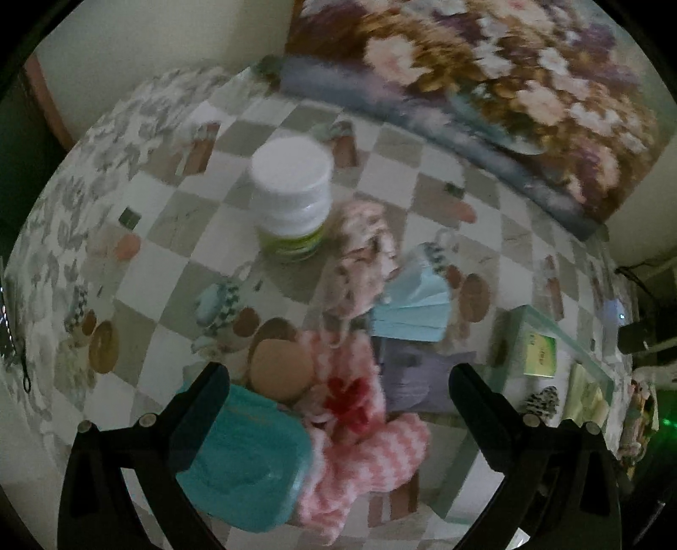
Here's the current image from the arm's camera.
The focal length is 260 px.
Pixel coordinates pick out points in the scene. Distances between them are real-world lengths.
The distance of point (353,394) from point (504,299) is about 21 cm.
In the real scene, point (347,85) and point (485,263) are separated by 30 cm, point to point.
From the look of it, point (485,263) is 26 cm from the camera.
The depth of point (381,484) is 16 cm.
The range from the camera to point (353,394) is 17 cm.
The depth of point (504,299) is 25 cm.
